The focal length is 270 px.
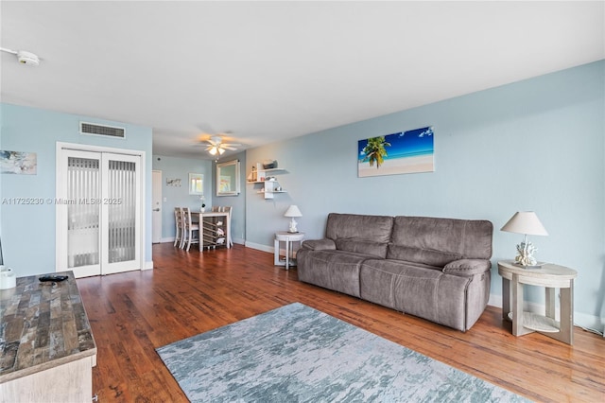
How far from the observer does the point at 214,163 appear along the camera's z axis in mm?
8438

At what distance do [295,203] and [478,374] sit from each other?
4.13 meters

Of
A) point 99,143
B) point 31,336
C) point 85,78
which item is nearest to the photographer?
point 31,336

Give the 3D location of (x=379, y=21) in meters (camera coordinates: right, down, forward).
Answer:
(0.54, -1.25, 1.91)

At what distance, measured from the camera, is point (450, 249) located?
3.14 metres

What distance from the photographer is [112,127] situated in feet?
14.2

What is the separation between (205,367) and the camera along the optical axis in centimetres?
193

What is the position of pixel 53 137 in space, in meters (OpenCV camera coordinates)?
(-3.52, -0.90, 3.87)

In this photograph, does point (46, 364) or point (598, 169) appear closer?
point (46, 364)

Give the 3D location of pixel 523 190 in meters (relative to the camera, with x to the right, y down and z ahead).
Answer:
(2.30, -0.11, 2.86)

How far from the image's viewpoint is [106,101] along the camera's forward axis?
3438 millimetres

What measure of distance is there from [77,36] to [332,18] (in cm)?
190

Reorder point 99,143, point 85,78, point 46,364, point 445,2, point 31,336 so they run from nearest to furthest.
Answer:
point 46,364 → point 31,336 → point 445,2 → point 85,78 → point 99,143

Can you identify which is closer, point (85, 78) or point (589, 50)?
point (589, 50)

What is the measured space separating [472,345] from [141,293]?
3.64 m

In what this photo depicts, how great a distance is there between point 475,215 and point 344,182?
200 centimetres

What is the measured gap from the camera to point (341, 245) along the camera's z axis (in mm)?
4168

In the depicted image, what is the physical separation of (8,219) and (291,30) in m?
4.31

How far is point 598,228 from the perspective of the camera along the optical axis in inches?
97.0

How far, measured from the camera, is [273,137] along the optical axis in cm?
555

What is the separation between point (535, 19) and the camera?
1.89 metres

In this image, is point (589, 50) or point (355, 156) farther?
point (355, 156)

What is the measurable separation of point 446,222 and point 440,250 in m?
0.34
